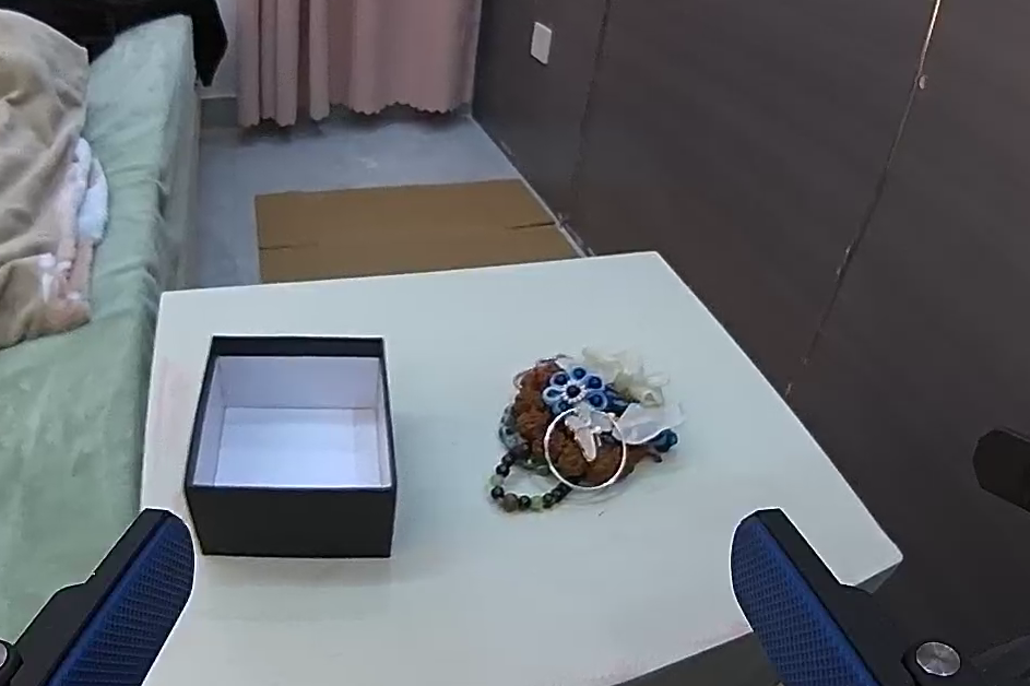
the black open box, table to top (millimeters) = 59
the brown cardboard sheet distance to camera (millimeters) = 1424
